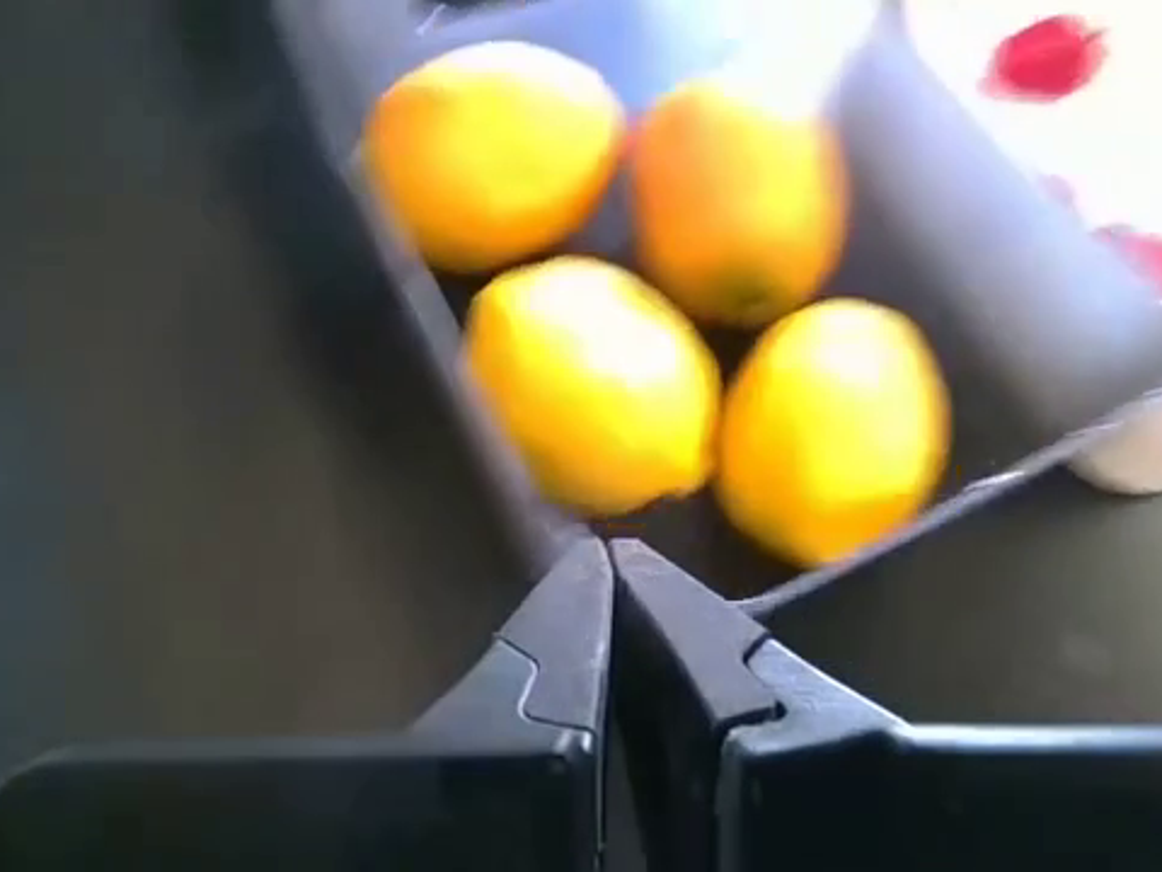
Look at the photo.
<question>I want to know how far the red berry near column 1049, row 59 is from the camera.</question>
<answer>29.8 cm</answer>
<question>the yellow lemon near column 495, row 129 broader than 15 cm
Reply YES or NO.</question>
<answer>NO</answer>
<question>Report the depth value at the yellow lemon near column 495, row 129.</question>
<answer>20.0 cm</answer>
